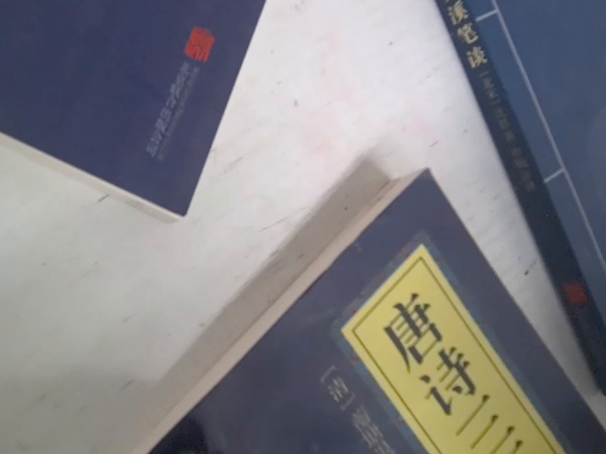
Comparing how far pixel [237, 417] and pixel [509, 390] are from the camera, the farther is pixel [509, 390].
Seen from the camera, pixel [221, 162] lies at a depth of 4.3 in.
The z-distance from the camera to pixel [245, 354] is 3.9 in.
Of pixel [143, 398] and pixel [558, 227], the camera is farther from pixel [558, 227].
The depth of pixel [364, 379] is 4.3 in.
